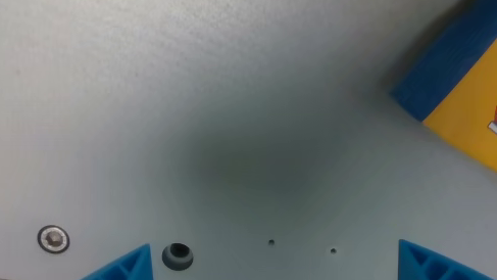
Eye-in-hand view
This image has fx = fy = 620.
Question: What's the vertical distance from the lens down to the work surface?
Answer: approx. 12.6 inches

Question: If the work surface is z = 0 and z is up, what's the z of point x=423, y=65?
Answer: approx. 1.2 inches

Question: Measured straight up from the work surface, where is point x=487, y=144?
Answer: approx. 1.3 inches

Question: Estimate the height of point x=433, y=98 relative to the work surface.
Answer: approx. 1.4 inches

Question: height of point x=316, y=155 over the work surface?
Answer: approx. 0.0 inches

